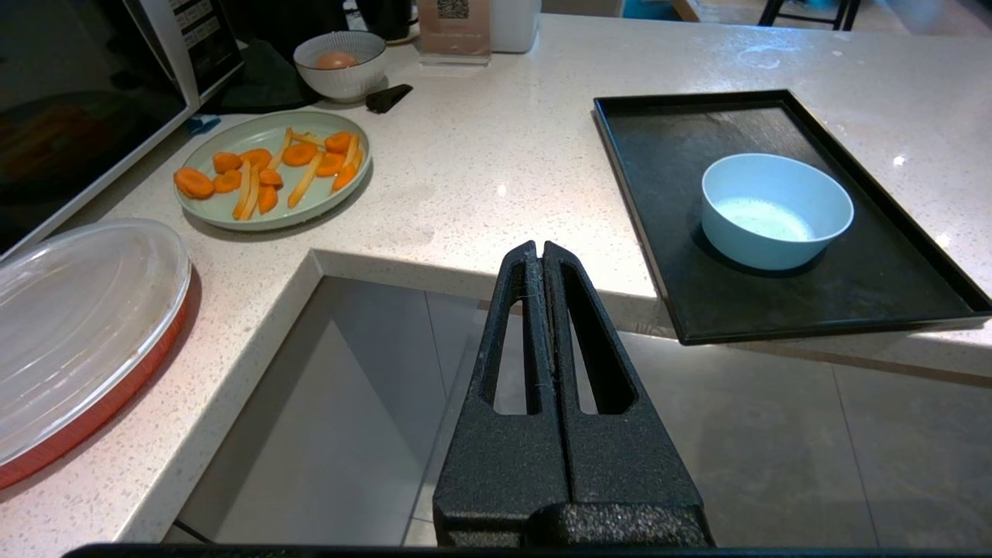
1. From this vantage point, how far off is the tray in inches? Tell me briefly.
Approximately 21.5 inches.
2. Let me know whether the bowl exceeds 3 inches in width.
Yes.
3. Tell me how far it is between the tray and the bowl. I need it in inches. Tell me briefly.
5.6 inches
